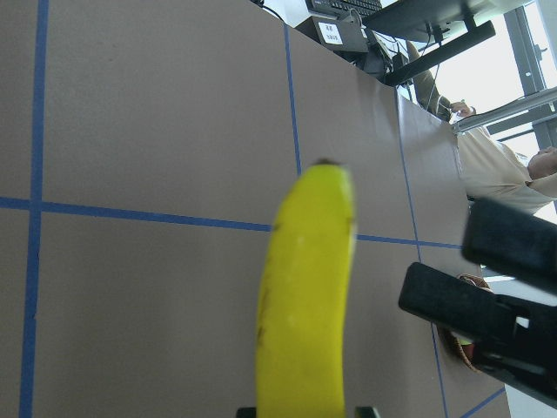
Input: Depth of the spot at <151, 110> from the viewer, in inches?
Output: 19.7 inches.
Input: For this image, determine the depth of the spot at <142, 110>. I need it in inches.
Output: 19.3 inches.
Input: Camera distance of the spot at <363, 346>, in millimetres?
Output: 707 millimetres.
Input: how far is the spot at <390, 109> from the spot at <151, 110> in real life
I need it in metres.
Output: 0.675 metres.
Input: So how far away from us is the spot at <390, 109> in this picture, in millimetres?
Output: 1001 millimetres.
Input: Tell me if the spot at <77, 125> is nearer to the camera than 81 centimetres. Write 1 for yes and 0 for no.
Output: 1
